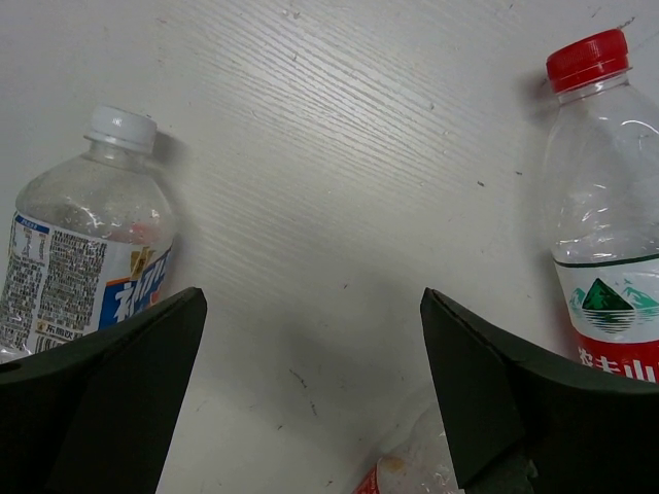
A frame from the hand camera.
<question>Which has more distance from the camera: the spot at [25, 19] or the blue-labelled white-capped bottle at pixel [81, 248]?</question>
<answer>the spot at [25, 19]</answer>
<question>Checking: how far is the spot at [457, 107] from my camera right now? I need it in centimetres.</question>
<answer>about 22.5 cm</answer>
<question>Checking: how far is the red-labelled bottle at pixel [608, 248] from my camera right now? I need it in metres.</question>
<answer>about 0.185 m</answer>
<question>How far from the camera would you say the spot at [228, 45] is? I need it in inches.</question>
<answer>about 8.9 in</answer>
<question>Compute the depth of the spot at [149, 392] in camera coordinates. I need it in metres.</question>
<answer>about 0.105 m</answer>
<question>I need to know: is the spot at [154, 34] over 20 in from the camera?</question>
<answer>no</answer>
